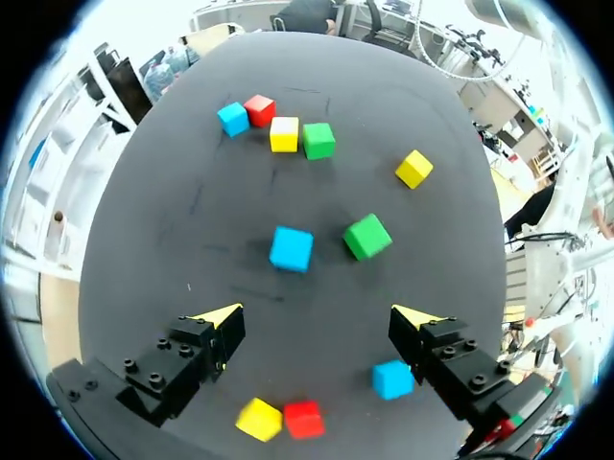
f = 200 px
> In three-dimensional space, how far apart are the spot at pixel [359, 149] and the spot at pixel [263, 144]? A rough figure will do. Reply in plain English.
They're about 121 mm apart.
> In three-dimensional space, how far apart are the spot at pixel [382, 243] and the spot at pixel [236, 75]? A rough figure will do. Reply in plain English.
They're about 388 mm apart.
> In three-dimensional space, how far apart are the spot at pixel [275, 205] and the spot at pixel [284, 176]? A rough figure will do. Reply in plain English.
They're about 36 mm apart.
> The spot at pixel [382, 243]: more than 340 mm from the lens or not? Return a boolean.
False
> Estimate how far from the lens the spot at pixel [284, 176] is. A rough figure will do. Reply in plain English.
About 216 mm.
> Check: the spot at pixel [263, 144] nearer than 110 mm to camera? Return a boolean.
False
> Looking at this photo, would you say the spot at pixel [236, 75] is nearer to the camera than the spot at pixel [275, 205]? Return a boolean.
False
